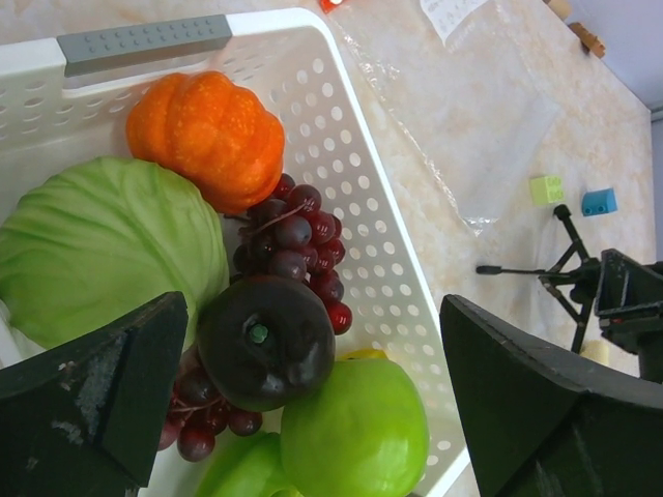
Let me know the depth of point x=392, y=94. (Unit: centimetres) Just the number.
40.8
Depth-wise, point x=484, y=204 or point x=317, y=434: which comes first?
point x=317, y=434
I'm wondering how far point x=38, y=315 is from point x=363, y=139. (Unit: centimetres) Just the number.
18.7
